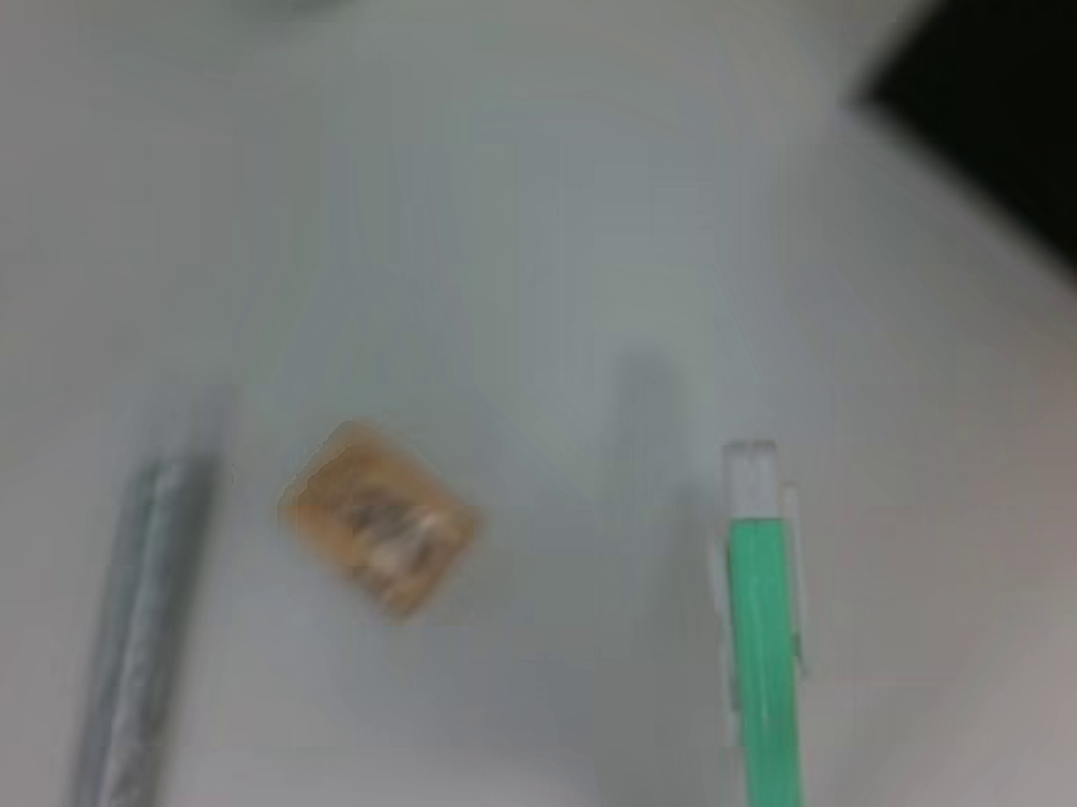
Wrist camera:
Input: I'd like to know the width of the small tan eraser.
Output: Approximately 3.3 centimetres.
Input: Tell me how far into the scene the small tan eraser sits, measured from the camera.
Output: Depth: 21.4 centimetres.
